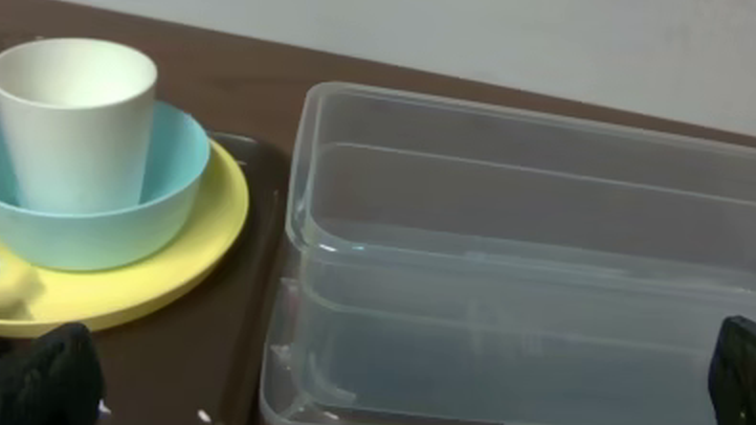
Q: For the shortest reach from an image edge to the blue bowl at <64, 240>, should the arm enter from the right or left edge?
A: left
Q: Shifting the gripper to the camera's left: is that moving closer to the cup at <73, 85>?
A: yes
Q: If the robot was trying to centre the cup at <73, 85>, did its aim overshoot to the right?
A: yes
